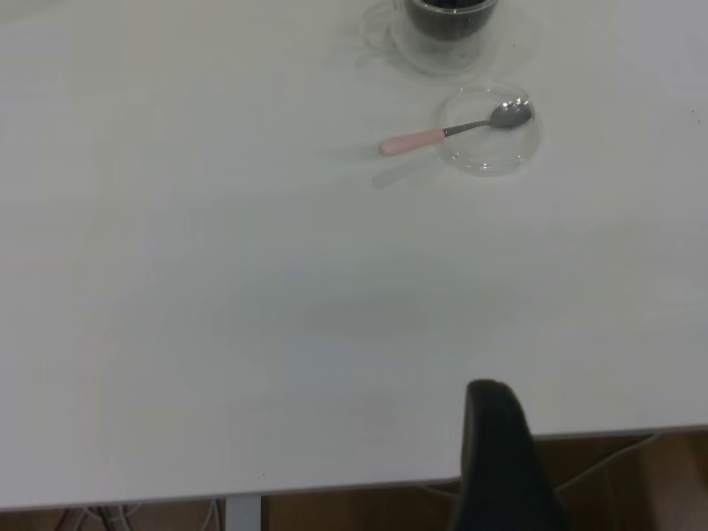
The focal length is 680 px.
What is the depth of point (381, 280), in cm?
51.1
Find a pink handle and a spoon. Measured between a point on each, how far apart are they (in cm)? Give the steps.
Pink handle: pixel (394, 146), depth ≈ 56.0 cm
Spoon: pixel (512, 113), depth ≈ 56.7 cm
Difference in the image plane ≈ 10.3 cm
Depth difference = 56.7 − 56.0 = 0.7 cm
Total distance = √(difference in the image plane² + depth difference²) = √(10.3² + 0.7²) = 10.3 cm
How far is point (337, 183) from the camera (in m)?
0.549
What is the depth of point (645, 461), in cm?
117.4
